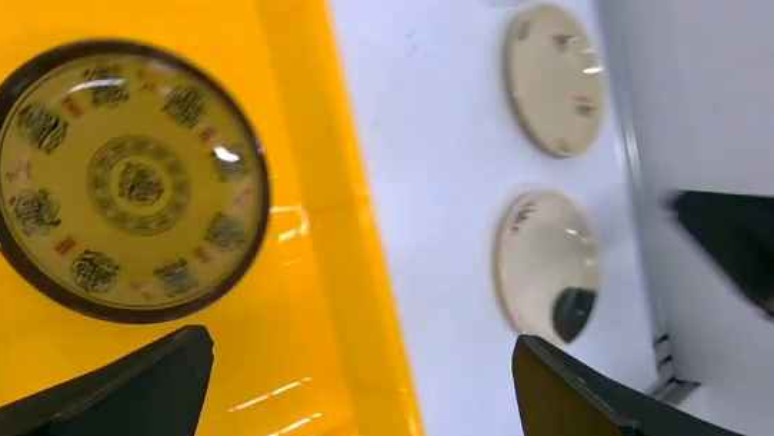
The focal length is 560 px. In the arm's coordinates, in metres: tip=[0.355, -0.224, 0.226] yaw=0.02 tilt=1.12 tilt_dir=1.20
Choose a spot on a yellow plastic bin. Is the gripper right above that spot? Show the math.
Yellow plastic bin: at (354, 376)
Where the gripper would land: (138, 338)
Error right in the picture: about 0.145 m
Error up in the picture: about -0.026 m
Picture right, in the arm's axes = (cos(yaw), sin(yaw)) = (cos(0.02), sin(0.02)) = (1.000, 0.020)
Picture up, in the arm's axes = (-sin(yaw), cos(yaw)) = (-0.020, 1.000)
Move = error right * picture right + error up * picture up = 0.145 * (1.000, 0.020) + (-0.026) * (-0.020, 1.000) = (0.146, -0.023) m
Goal = tip + move = (0.355, -0.224) + (0.146, -0.023) = (0.501, -0.247) m
Length of the move = sqrt(0.146^2 + (-0.023)^2) = 0.148 m
Lined up (within 0.02 m)? 0.148 >= 0.02, so no
